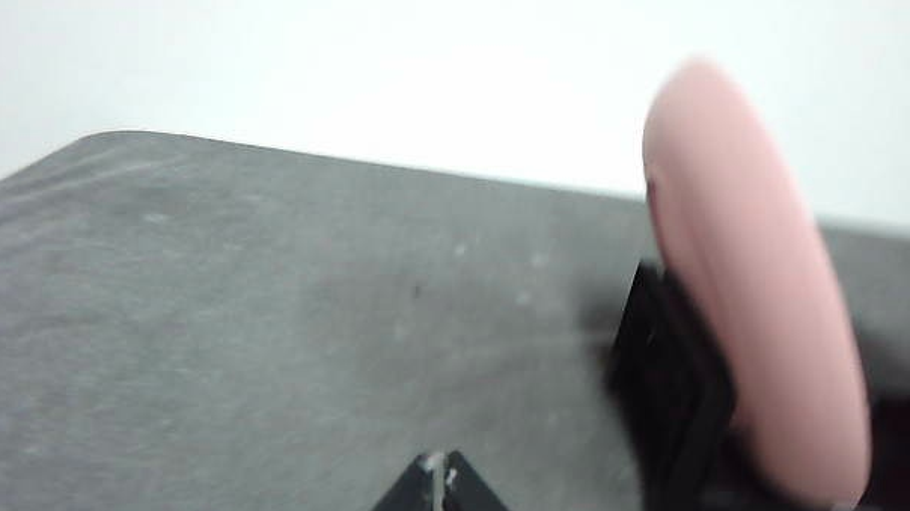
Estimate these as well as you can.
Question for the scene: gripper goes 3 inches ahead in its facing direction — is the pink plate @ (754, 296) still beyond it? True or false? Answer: true
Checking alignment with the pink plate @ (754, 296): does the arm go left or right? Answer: right
